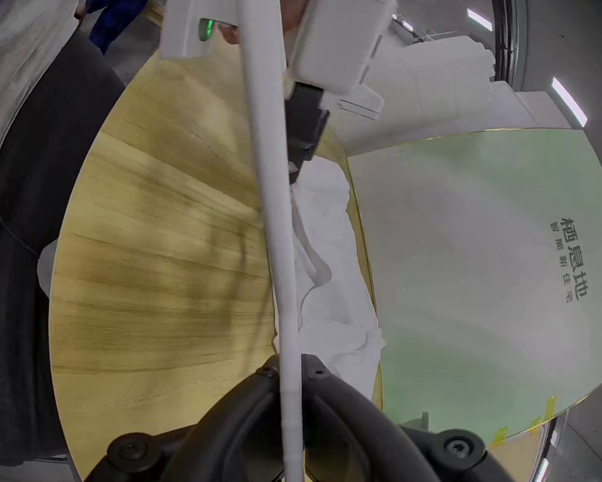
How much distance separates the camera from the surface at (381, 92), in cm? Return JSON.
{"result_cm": 62.6}
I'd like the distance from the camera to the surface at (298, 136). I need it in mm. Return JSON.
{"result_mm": 184}
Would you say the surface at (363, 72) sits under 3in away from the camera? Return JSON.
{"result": false}
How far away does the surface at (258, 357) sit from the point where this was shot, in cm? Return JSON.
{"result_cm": 20.2}
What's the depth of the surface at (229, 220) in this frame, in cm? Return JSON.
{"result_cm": 21.1}
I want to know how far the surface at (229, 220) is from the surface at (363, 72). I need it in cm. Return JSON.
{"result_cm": 17.8}
